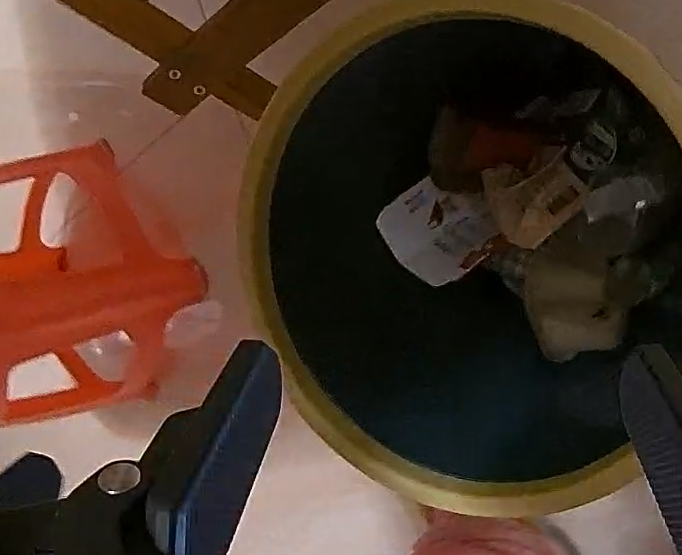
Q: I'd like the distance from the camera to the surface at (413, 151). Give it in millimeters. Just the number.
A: 430
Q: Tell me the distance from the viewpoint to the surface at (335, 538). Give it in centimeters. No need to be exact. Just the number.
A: 75
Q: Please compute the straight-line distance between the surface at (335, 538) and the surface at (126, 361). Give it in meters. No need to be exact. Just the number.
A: 0.40
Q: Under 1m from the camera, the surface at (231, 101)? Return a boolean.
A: true
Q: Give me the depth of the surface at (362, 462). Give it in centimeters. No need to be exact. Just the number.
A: 34
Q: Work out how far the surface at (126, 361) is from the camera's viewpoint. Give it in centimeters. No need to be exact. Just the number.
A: 90
